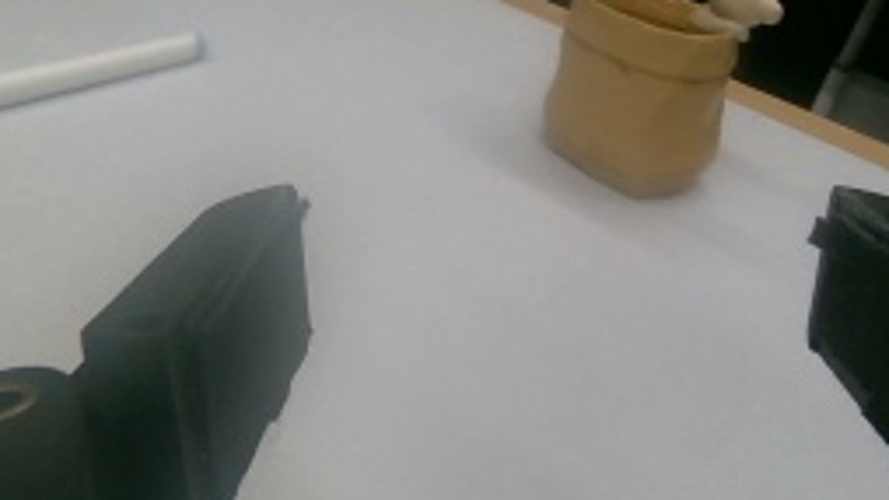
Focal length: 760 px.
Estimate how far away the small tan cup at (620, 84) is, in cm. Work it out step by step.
Actual size ≈ 7.7 cm
Edge pixels: (558, 69), (724, 110)
Size in pixels = √((724 − 558)² + (110 − 69)²) = 171 px
Distance from the camera = focal length × actual size / size in pixels = 760 × 7.7 / 171 = 34.2 cm
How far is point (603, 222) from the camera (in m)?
0.32
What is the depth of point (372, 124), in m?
0.35
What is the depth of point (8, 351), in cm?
20.3
